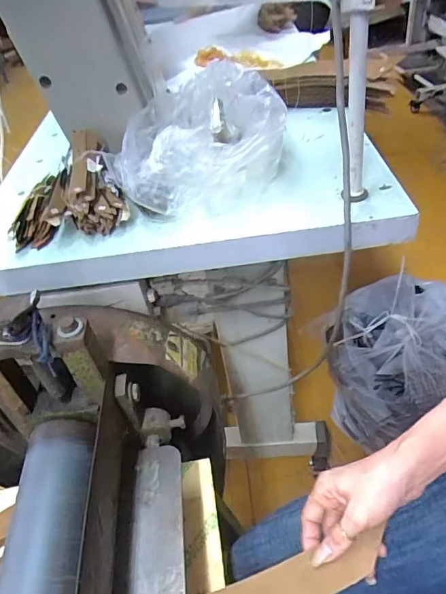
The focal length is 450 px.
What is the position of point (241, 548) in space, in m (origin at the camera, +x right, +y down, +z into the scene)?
(0.021, 0.289, 0.517)

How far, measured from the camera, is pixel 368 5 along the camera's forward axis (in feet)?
1.258

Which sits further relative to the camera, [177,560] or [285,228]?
[285,228]

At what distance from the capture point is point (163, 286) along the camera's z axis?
582mm

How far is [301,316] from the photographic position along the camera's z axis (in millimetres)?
1576

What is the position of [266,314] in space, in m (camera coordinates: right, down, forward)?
(0.068, 0.027, 0.700)

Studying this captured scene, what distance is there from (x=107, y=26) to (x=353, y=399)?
819mm

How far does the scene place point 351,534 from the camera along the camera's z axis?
0.394 m

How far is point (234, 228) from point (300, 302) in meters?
1.023

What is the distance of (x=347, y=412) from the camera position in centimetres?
104.4

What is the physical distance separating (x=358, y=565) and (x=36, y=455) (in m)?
0.307

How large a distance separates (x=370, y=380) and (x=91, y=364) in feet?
2.260

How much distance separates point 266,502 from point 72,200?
2.746 ft

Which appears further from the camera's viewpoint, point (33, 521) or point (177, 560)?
point (177, 560)

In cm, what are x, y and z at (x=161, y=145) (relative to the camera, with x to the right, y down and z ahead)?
(-6.1, -15.1, 44.9)

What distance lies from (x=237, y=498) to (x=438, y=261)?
1.073 m

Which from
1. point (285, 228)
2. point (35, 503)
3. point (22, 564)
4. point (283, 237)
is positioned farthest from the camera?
point (285, 228)

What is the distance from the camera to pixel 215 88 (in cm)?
60.8

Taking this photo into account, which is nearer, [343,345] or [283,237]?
[283,237]

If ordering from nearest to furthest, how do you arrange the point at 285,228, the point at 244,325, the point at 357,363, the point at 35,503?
1. the point at 35,503
2. the point at 285,228
3. the point at 244,325
4. the point at 357,363

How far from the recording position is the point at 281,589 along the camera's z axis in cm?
40.0

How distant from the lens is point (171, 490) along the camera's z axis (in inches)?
18.60

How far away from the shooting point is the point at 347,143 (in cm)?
45.9
